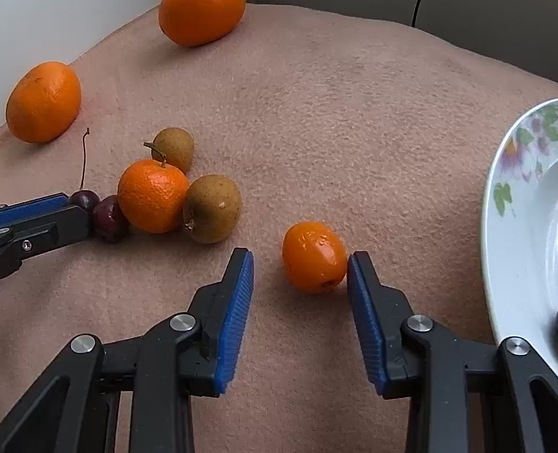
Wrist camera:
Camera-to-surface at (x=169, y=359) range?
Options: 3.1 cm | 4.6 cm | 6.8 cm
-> 6.8 cm
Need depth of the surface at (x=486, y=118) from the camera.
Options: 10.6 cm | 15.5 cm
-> 15.5 cm
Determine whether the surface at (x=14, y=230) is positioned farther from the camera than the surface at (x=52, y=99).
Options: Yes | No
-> No
